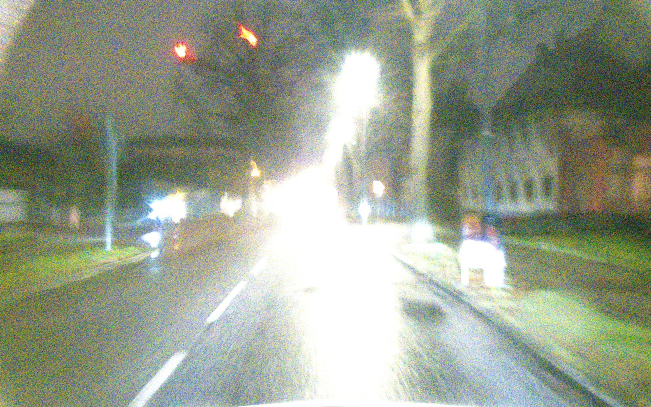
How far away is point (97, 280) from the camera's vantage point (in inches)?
418

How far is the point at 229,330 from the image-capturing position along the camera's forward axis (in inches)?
255

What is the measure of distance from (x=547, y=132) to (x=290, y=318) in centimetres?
3421

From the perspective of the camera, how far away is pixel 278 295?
872 cm

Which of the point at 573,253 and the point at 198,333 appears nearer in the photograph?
the point at 198,333

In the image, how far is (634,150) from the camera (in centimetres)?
2667

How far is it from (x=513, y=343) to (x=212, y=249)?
12.3 m

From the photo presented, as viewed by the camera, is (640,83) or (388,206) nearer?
(640,83)

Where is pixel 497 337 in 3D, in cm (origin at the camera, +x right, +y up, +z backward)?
(189, -148, -620)

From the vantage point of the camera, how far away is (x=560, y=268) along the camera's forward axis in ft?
38.4

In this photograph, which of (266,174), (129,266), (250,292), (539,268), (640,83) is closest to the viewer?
(250,292)

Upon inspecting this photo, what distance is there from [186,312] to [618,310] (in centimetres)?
538

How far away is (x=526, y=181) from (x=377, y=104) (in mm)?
12262

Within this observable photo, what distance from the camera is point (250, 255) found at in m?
15.0

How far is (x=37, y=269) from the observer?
10901 mm

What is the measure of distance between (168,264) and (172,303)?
518cm

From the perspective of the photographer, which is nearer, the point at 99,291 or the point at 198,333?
the point at 198,333

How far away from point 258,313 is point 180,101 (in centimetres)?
3865

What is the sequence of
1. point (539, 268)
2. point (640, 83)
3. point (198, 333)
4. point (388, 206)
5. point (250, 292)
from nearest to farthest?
point (198, 333)
point (250, 292)
point (539, 268)
point (640, 83)
point (388, 206)

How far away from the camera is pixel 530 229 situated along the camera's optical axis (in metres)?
21.4

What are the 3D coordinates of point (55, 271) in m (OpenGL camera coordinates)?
(-5.39, -1.32, -10.73)

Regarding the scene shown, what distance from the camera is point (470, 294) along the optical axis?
27.5 feet

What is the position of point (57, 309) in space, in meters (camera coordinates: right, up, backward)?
(-3.89, -1.49, -7.78)
